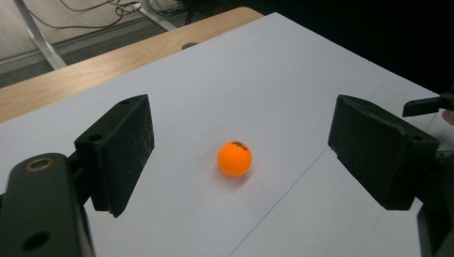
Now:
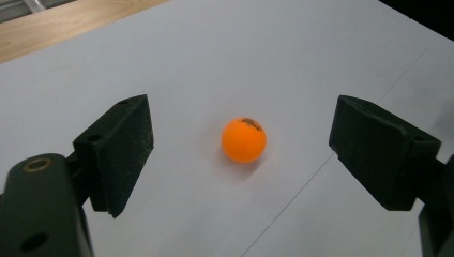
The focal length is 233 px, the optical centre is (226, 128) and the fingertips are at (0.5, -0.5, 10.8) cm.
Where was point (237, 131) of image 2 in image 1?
[229, 151]
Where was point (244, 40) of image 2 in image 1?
[235, 82]
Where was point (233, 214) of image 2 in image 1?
[227, 217]
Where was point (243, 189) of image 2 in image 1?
[234, 197]
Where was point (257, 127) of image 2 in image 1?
[244, 148]
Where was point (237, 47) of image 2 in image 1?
[229, 88]
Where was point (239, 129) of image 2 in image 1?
[230, 149]
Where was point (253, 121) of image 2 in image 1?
[241, 143]
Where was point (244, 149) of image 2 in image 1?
[235, 164]
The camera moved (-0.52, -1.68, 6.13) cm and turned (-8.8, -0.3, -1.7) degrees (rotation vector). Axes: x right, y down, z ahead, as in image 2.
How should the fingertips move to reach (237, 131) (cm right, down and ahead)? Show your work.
Same point in image 1: (229, 151)
Lens distortion: small
With the camera's turn undone = (229, 151) rotated by (8.8, 0.3, 1.7) degrees = (230, 115)
Disparity in y = 115 - 131 = -16 px
Pixels from centre = 115 - 128 = -13 px
Depth = (focal length * move down - pixels from centre * move ahead) / disparity = (233 * (-1.68) - (-13) * 6.13) / (-16) = (-391.44 - (-79.69)) / (-16) = -311.75 / (-16) = 19.5 cm
Right of the camera = (x - centre x) * depth / focal length = (237 - 226) * 19.5 / 233 = 0.9 cm
Down from the camera = (y - centre y) * depth / focal length = (131 - 128) * 19.5 / 233 = 0.3 cm
From the fingertips = (right, down, depth) - fingertips = (0.9, 0.3, 19.5) - (0.5, -0.5, 10.8) = (0.4, 0.8, 8.7) cm
Between the fingers? no
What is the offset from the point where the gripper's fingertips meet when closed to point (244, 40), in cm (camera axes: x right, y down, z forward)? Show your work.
Same point in image 1: (235, 82)
Lens distortion: small
With the camera's turn undone = (235, 82) rotated by (8.8, 0.3, 1.7) degrees = (239, 44)
Disparity in x = 239 - 244 = -5 px, too small to triangulate
Depth by eye: about 30.9 cm
Right of the camera = (x - centre x) * depth / focal length = (244 - 226) * 30.9 / 233 = 2.4 cm
Down from the camera = (y - centre y) * depth / focal length = (40 - 128) * 30.9 / 233 = -11.7 cm
From the fingertips = (right, down, depth) - fingertips = (2.4, -11.7, 30.9) - (0.5, -0.5, 10.8) = (1.9, -11.2, 20.1) cm
Between the fingers? no
